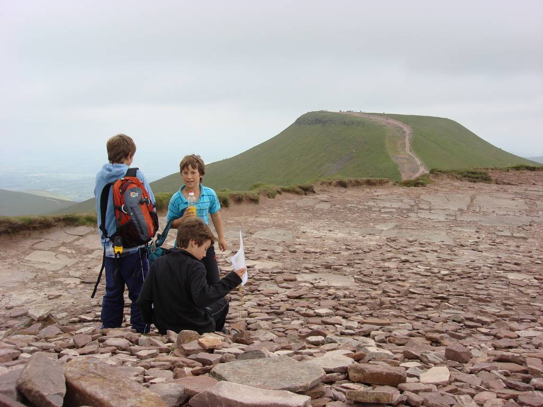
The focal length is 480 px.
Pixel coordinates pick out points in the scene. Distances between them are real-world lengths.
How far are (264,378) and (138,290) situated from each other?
106 inches

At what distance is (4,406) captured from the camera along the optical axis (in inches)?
104

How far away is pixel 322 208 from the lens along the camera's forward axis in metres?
15.2

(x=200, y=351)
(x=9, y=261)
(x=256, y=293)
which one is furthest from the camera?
(x=9, y=261)

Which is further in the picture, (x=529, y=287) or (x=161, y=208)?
(x=161, y=208)

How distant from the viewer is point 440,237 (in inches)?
446

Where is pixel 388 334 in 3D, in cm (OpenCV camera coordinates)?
(138, 153, 558)

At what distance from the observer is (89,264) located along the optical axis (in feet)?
29.7

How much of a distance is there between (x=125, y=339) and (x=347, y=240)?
286 inches

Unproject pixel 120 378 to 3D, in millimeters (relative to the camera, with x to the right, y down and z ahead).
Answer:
(-971, 1125, 3055)

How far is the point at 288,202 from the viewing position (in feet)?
52.3

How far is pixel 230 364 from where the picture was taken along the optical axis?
3.70 m

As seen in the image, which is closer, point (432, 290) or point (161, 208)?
point (432, 290)

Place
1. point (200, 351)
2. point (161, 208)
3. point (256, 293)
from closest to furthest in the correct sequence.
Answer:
1. point (200, 351)
2. point (256, 293)
3. point (161, 208)

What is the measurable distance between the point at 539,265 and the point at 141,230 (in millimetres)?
7505

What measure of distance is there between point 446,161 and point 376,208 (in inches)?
2030

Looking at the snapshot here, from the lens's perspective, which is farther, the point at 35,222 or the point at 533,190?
the point at 533,190

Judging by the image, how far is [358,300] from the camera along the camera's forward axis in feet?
22.9

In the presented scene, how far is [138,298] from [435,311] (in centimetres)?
402

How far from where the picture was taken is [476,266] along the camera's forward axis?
8.85 m

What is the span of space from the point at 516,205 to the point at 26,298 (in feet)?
47.3

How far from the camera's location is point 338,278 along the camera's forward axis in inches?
321

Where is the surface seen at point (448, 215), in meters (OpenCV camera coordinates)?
(5.24, 0.35, 14.06)
